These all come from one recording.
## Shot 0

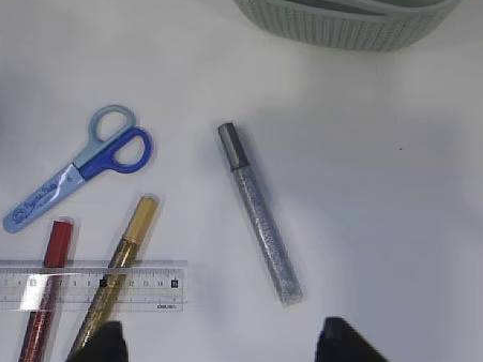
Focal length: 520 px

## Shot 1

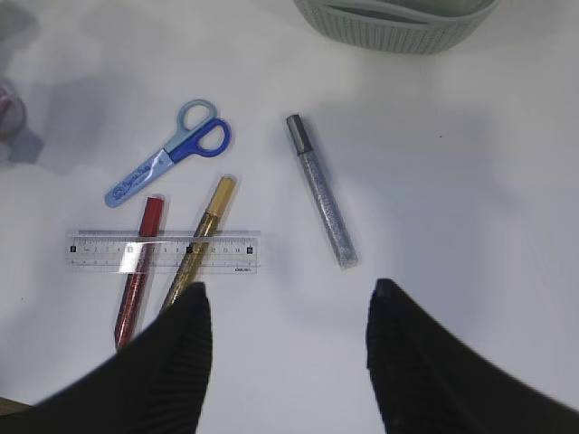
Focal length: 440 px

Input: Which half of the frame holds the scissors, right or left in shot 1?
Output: Left
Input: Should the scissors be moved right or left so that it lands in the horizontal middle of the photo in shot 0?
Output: Right
